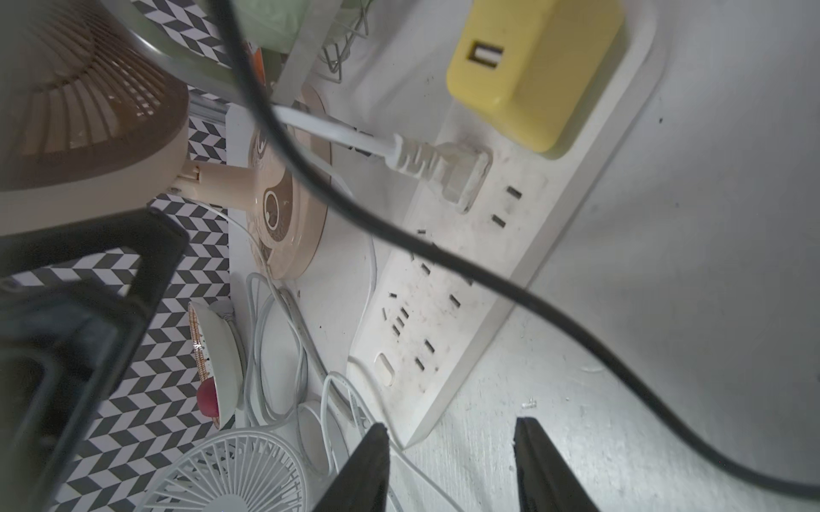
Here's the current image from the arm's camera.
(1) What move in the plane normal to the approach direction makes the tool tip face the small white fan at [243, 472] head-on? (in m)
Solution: About 0.158 m left and 0.176 m down.
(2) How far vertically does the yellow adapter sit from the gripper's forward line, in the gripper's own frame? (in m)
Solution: Estimate: 0.100 m up.
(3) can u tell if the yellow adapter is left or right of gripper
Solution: Right!
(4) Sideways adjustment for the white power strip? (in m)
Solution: Best guess: 0.003 m right.
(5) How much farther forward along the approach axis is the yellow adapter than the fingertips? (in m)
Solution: Close to 0.024 m.
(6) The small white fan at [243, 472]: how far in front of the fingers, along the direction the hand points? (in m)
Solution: Around 0.084 m to go.
